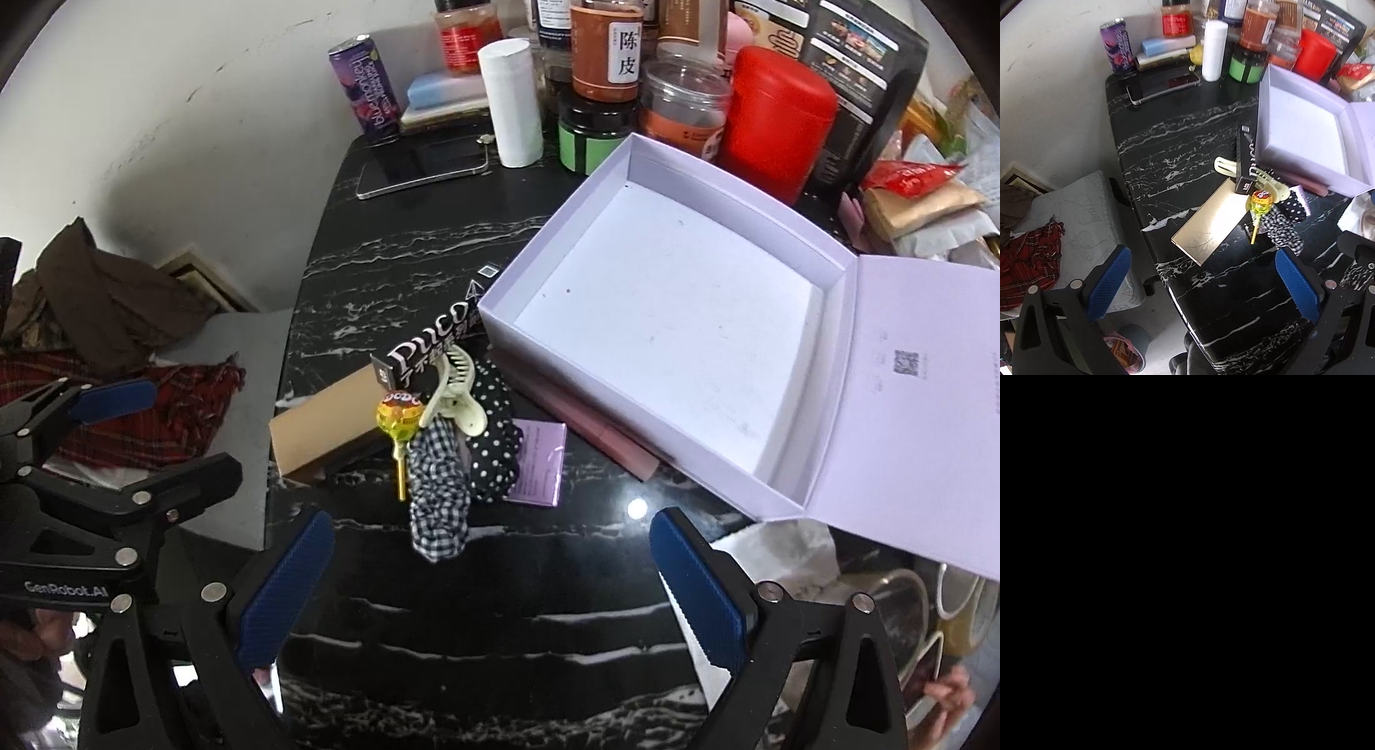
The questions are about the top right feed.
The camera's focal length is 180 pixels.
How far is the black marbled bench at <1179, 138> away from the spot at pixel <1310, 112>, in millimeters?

294 mm.

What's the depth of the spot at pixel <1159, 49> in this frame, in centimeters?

30.2 cm.

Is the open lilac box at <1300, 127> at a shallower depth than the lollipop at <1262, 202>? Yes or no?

No.

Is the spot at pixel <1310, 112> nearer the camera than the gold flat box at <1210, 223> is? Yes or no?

No.

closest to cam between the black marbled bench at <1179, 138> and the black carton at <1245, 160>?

The black carton.

